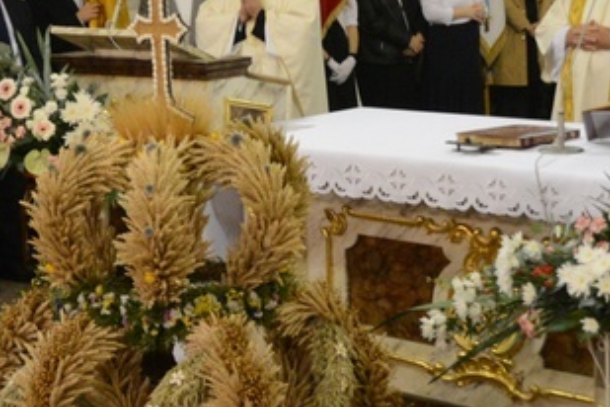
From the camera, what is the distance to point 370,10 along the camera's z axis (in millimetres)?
9418

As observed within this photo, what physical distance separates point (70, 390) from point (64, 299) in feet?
0.97

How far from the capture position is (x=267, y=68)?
22.2 feet

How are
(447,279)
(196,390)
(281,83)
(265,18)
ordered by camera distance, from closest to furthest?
(196,390) → (447,279) → (281,83) → (265,18)

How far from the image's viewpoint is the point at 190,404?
3.60m

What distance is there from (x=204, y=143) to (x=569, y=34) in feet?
9.00

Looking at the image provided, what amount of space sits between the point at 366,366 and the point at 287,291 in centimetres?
28

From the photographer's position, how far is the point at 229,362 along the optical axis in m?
3.54

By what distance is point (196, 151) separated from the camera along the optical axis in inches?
150

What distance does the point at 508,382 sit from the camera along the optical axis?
4809 millimetres

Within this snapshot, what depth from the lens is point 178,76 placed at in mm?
5476

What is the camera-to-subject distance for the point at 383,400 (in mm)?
3894

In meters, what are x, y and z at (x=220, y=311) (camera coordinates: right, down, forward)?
(-0.21, 0.26, 3.68)

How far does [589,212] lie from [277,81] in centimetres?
171

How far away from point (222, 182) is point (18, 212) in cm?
432

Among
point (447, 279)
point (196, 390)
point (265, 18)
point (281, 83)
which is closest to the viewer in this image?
point (196, 390)

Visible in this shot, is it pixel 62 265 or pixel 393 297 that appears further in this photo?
pixel 393 297

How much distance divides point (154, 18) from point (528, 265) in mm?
1272

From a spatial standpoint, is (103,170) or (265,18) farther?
(265,18)

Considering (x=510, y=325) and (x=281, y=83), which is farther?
(x=281, y=83)

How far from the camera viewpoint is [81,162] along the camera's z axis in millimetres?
3776

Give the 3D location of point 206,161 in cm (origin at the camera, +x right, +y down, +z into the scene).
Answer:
(-24, -10, 378)

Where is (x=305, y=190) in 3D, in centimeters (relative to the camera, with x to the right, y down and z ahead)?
(0, -3, 385)
